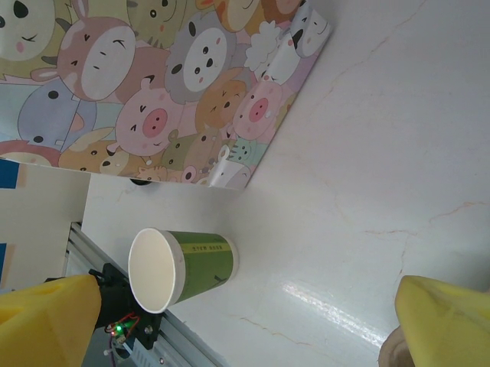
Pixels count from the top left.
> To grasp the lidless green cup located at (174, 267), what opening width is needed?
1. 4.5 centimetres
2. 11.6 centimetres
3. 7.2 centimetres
3
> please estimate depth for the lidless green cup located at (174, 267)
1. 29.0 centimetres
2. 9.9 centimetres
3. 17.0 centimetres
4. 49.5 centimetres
1
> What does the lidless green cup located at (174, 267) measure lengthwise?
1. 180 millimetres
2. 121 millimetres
2
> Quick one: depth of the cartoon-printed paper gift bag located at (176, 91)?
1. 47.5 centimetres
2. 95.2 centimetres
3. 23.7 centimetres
3
